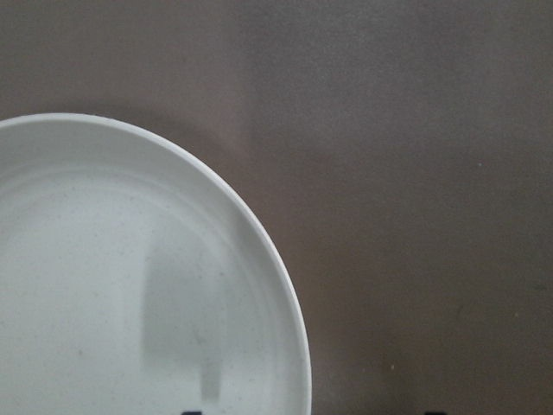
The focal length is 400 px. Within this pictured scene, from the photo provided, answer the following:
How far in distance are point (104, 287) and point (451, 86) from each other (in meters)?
0.173

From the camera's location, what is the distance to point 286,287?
0.513 ft

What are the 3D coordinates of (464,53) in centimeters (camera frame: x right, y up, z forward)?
(7.8, 6.4, 16.7)

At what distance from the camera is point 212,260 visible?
0.560 ft

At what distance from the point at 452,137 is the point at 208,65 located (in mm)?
110

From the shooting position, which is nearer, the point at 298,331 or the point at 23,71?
the point at 298,331

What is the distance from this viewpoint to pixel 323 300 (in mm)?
171

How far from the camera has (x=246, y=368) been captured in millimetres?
167

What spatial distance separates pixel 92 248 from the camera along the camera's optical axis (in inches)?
7.01

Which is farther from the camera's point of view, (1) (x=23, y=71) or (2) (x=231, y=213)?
(1) (x=23, y=71)

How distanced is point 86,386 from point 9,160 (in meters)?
0.104

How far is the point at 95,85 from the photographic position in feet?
0.601

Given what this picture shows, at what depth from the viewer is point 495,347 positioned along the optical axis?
0.164 meters

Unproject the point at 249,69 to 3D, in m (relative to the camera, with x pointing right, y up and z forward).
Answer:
(-0.012, 0.060, 0.176)

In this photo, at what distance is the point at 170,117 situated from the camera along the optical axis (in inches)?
7.06

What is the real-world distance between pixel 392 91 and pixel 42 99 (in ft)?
0.521

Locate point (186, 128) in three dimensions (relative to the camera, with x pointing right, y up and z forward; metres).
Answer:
(-0.041, 0.035, 0.179)

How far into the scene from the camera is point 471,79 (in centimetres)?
16.6

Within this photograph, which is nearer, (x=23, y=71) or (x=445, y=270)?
(x=445, y=270)

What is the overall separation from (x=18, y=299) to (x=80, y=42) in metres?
0.121

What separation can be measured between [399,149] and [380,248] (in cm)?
4.3
